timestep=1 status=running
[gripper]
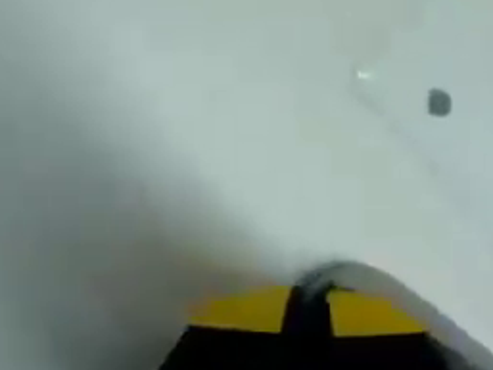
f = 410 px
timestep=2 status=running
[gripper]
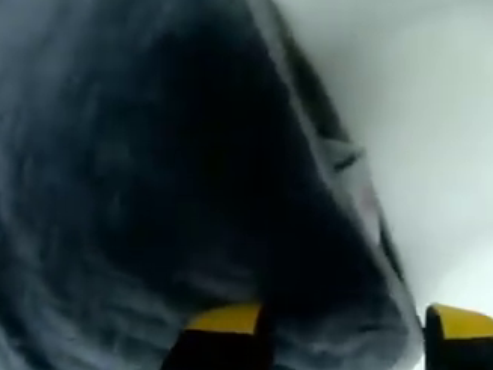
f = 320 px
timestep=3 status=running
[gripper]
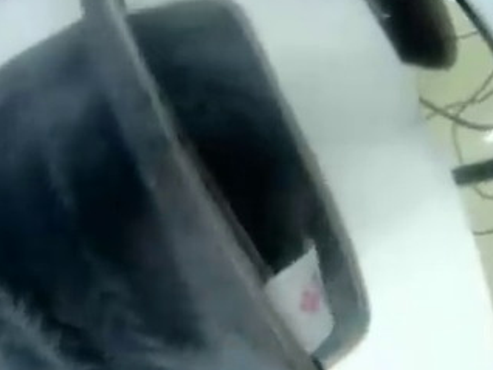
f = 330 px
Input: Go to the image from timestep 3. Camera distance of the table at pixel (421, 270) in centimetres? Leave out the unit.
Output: 26.2
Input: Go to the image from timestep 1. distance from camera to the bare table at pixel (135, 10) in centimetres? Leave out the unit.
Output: 13.4
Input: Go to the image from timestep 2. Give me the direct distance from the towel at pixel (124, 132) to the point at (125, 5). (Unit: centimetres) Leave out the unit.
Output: 6.3
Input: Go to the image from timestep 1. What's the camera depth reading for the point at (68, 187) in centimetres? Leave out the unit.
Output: 12.8
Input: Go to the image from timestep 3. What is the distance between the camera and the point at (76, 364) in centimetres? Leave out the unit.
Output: 17.6
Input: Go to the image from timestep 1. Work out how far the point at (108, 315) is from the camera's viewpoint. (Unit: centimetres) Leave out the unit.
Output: 12.5
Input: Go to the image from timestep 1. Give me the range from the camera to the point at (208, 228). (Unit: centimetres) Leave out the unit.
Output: 13.1
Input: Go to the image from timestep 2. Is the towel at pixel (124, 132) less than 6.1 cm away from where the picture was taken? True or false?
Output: False
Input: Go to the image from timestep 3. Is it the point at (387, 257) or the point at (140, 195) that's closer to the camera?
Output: point at (140, 195)
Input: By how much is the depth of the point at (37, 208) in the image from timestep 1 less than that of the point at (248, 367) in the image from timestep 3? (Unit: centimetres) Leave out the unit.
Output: 7.6
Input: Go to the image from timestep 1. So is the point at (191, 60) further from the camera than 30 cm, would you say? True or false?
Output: False
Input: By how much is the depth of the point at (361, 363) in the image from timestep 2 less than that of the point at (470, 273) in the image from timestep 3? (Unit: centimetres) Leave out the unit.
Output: 16.1
